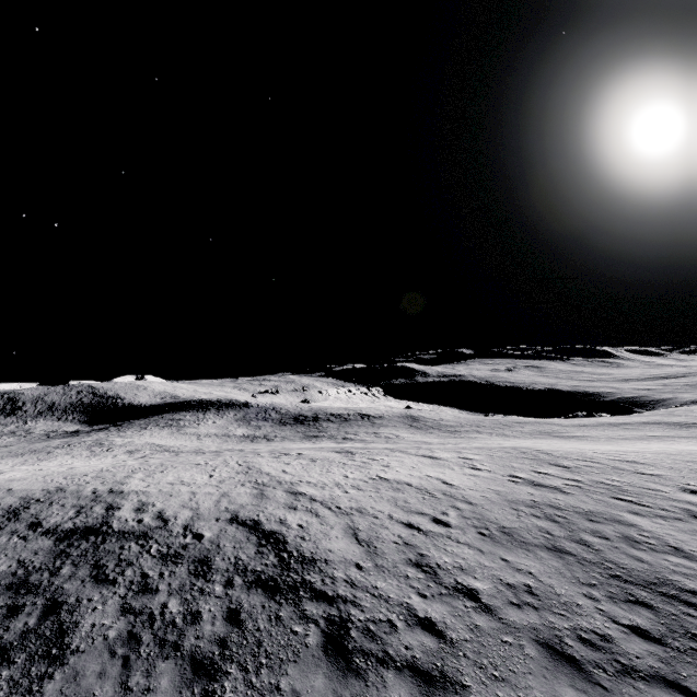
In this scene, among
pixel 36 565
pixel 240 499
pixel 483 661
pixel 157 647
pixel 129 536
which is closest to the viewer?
pixel 483 661

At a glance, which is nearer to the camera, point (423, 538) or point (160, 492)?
point (423, 538)

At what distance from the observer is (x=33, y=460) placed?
34.9 meters

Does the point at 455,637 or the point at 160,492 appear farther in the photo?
the point at 160,492

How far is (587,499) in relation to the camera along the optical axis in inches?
519

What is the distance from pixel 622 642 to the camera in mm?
6615

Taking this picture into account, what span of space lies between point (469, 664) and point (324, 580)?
361cm

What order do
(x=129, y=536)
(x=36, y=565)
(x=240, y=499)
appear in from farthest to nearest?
(x=240, y=499), (x=129, y=536), (x=36, y=565)

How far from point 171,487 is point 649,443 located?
1599 inches

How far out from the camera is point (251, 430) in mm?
62308

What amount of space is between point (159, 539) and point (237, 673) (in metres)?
5.71

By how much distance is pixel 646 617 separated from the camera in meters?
7.24

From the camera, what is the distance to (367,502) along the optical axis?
1305 cm

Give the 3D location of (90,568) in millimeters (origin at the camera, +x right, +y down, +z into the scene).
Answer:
(-6785, 5832, 9152)

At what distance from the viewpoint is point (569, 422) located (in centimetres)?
5624

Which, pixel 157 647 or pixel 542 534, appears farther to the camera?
pixel 542 534

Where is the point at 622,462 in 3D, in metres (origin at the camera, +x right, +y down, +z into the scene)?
(14.98, 6.34, 19.15)

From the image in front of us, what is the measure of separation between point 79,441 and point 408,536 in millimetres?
53480

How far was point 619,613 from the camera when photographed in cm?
737

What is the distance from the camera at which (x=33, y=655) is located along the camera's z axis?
6.60m

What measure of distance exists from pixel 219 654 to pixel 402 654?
3.42 meters

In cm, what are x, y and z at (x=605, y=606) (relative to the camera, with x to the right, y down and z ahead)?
(558, 565, 756)

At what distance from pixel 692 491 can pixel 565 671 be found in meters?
12.7
